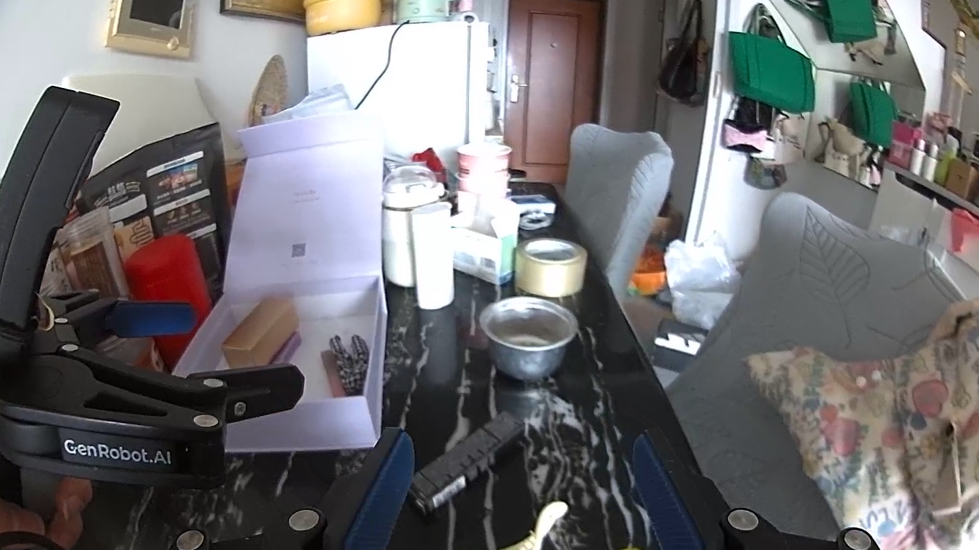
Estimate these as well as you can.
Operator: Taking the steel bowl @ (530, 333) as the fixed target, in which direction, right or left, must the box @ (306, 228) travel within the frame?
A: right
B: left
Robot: A: right
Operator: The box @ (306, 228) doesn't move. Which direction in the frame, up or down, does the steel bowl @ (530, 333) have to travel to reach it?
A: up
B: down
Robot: A: up
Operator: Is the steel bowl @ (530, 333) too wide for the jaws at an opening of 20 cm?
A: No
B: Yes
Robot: A: No
